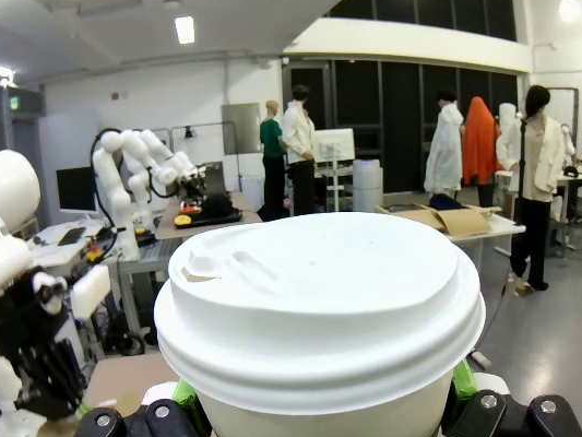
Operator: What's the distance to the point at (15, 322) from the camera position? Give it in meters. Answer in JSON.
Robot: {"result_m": 0.294}
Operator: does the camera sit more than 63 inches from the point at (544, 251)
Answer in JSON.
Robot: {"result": true}
